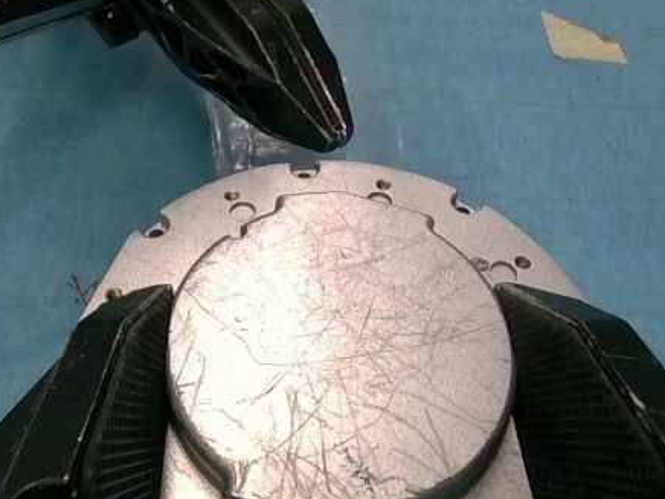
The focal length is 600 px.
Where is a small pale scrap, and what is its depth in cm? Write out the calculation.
Position in the image: (572, 41)
Endpoints: (546, 31), (622, 64)
Span in the image = sqrt((622 - 546)^2 + (64 - 31)^2) = 83 px
Actual span ≈ 2.8 cm
Depth = focal length * actual span / span in the image = 600 * 2.8 / 83 = 20.2 cm
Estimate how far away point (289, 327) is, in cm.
9.2
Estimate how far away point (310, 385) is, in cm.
8.6
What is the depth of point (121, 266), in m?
0.11
